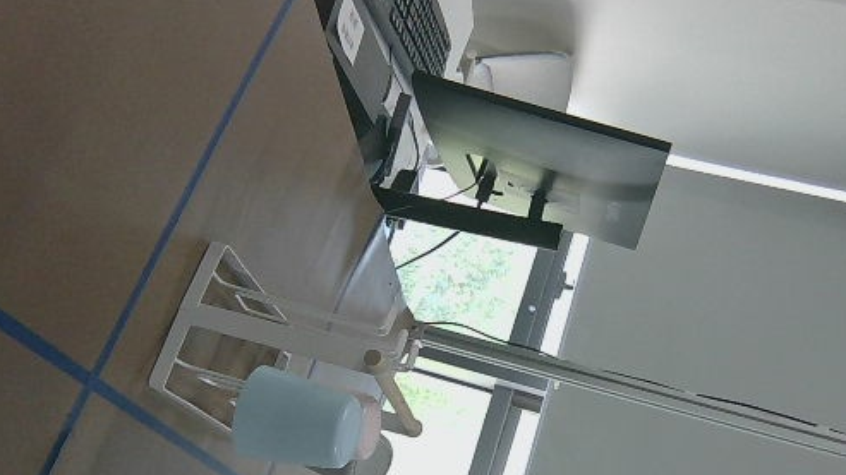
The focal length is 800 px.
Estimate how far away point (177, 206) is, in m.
0.60
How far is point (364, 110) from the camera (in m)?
1.04
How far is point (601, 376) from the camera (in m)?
1.32
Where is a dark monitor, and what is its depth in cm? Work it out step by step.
Position in the image: (579, 174)
Edge pixels: (429, 133), (652, 196)
Size in the image = √((652 − 429)² + (196 − 133)²) = 232 px
True size ≈ 31.1 cm
Depth = focal length × true size / size in the image = 800 × 31.1 / 232 = 107.2 cm
